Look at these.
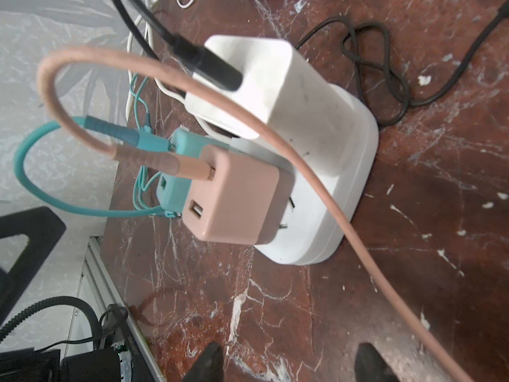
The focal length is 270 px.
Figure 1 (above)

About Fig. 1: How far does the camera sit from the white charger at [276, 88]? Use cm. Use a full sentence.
Along the camera's viewing axis, the white charger at [276, 88] is 8.7 centimetres out.
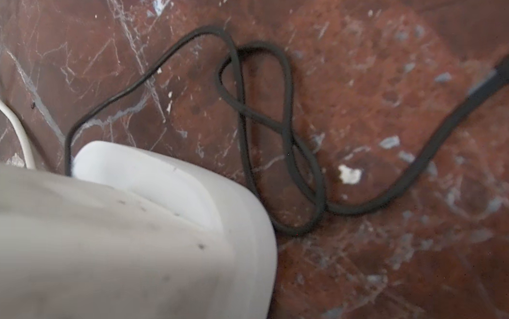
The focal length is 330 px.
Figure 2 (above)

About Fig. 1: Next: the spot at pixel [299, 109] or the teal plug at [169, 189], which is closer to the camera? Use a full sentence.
Of the spot at pixel [299, 109] and the teal plug at [169, 189], the camera is closer to the spot at pixel [299, 109].
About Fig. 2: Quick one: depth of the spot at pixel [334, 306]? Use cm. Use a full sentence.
The distance between the lens and the spot at pixel [334, 306] is 9.4 centimetres.
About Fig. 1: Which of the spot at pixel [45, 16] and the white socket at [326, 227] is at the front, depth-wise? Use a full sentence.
Between the spot at pixel [45, 16] and the white socket at [326, 227], the one that comes first in depth is the white socket at [326, 227].
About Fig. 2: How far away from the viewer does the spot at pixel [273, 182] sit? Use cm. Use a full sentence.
The distance from the camera to the spot at pixel [273, 182] comes out to 11.2 centimetres.
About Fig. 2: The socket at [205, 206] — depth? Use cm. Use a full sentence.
From the lens, the socket at [205, 206] is about 9.2 centimetres away.
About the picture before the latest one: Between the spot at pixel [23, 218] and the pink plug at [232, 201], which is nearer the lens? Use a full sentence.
The nearer to the camera, of the pink plug at [232, 201] and the spot at pixel [23, 218], is the pink plug at [232, 201].
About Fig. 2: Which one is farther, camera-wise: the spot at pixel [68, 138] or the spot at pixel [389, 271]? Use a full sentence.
When the spot at pixel [68, 138] and the spot at pixel [389, 271] are compared by camera distance, the farther is the spot at pixel [68, 138].
